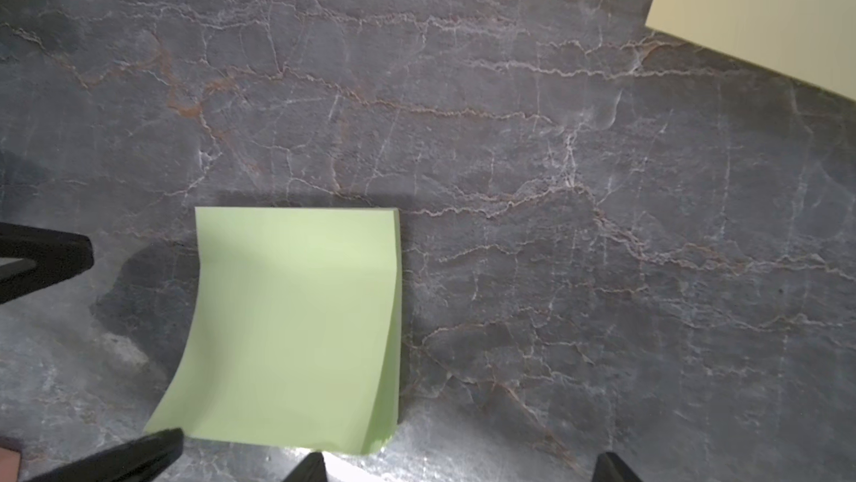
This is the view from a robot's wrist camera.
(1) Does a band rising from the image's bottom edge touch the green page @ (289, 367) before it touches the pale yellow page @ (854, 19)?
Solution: yes
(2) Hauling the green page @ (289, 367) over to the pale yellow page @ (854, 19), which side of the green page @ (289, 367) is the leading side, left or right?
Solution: right
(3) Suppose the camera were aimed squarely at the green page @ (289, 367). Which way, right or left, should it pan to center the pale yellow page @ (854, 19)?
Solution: right
